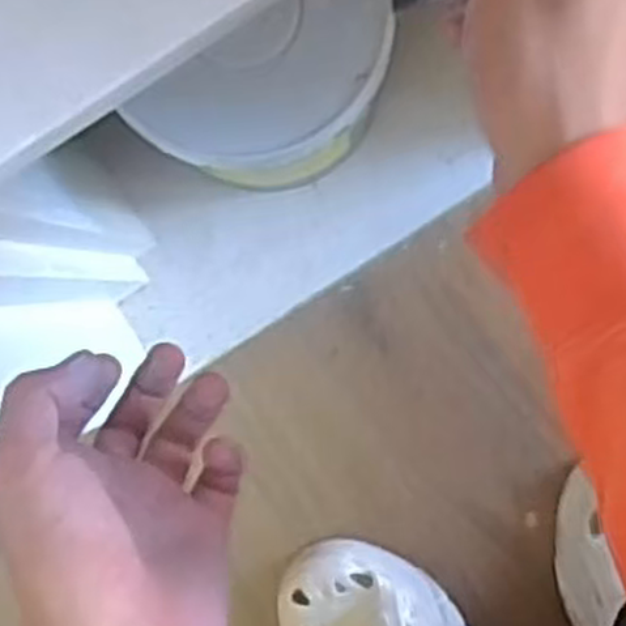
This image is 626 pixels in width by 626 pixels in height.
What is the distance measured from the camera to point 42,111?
1.053 ft

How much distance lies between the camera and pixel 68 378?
1.098 ft

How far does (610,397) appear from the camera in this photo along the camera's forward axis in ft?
0.935

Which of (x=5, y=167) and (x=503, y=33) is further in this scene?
(x=5, y=167)

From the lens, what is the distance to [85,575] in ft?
0.920

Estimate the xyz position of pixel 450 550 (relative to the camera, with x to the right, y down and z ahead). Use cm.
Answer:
(10.5, 18.3, 78.3)

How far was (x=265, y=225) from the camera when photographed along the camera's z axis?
76.4 cm

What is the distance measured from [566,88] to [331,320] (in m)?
0.514

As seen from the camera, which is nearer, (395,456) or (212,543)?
(212,543)

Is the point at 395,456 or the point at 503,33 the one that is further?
the point at 395,456

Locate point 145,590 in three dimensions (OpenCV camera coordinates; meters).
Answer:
(-0.048, 0.079, 0.293)

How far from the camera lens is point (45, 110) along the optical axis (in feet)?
1.053

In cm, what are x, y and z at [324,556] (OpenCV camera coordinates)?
(0.9, 18.0, 75.8)

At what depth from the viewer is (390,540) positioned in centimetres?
78.9

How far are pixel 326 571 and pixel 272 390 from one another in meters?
0.144

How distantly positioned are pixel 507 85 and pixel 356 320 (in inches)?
19.87

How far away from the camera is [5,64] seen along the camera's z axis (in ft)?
1.046

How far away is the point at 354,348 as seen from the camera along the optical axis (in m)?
0.791

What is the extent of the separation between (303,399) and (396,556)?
13.8 centimetres

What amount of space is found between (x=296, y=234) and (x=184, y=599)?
1.587ft

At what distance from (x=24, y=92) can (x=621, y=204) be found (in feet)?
0.597

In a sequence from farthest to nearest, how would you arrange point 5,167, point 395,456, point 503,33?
point 395,456 → point 5,167 → point 503,33

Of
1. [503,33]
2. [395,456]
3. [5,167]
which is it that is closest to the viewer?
[503,33]
